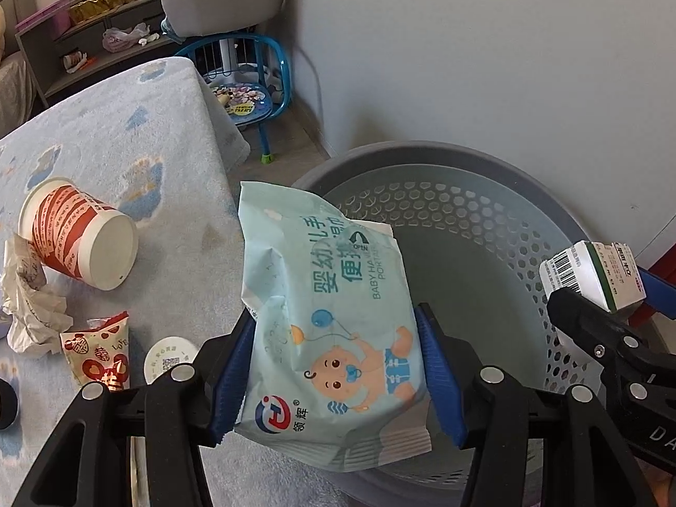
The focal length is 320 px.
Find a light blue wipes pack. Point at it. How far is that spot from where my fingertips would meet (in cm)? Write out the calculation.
Where the fingertips would meet: at (337, 322), depth ≈ 13.1 cm
Light blue wipes pack: at (336, 396), depth ≈ 8.5 cm
Forward = object depth - fingertip depth = 8.5 - 13.1 = -4.6 cm
Right of the fingertips ≈ 0.0 cm
Down from the fingertips ≈ 1.1 cm
Total distance = √(forward² + right² + down²) = √((-4.6)² + 0.0² + 1.1²) = 4.7 cm
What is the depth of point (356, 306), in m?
0.098
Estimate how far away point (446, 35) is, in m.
0.350
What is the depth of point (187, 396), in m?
0.068
